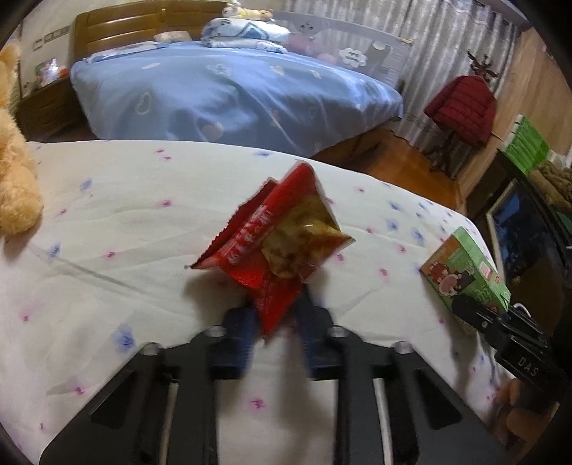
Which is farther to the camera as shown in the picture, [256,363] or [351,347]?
[256,363]

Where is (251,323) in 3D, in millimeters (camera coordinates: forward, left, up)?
(94, 11, -40)

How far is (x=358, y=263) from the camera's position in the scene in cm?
15.2

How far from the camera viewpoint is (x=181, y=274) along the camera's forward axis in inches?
4.75

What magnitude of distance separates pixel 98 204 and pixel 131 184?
0.033 m

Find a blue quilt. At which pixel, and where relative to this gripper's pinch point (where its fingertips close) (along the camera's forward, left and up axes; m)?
(228,92), offset (0.161, 0.073, 0.259)

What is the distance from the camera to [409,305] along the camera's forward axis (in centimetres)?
13.8

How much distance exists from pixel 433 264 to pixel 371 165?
135.0 cm

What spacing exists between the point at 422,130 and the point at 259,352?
256.7cm

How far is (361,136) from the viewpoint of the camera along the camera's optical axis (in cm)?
95.2

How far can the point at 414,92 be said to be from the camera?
1570 millimetres

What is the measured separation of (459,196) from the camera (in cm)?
135.2

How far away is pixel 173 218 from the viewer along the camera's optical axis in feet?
0.472

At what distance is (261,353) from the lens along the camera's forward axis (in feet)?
0.338

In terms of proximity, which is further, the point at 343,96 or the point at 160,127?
the point at 343,96

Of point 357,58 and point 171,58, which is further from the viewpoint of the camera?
point 357,58

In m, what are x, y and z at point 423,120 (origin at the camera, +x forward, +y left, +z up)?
(1.691, -1.549, 1.194)

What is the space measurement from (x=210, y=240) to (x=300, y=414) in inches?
4.63
